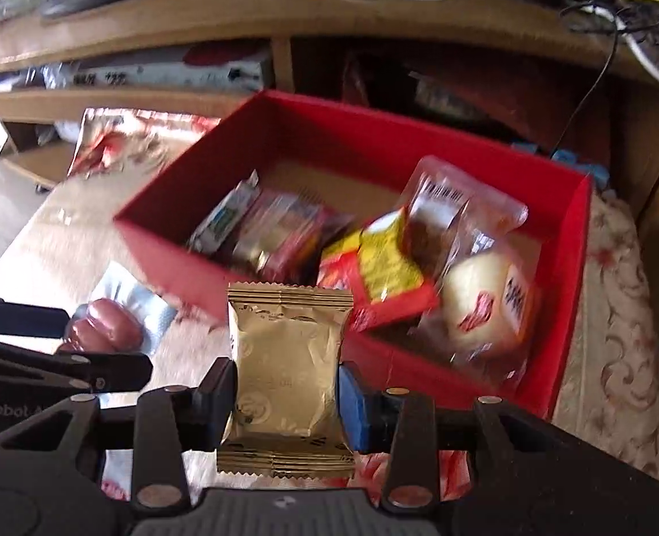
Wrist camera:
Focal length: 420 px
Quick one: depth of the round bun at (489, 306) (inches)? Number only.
8.1
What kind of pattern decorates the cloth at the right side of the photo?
Floral
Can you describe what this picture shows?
A black gripper holds a shiny gold packet in front of an open red box containing several wrapped snacks, on a cloth-covered surface.
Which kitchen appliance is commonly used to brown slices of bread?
A toaster
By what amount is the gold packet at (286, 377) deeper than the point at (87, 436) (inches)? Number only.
2.9
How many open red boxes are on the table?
Just one
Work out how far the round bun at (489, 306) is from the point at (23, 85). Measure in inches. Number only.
29.6
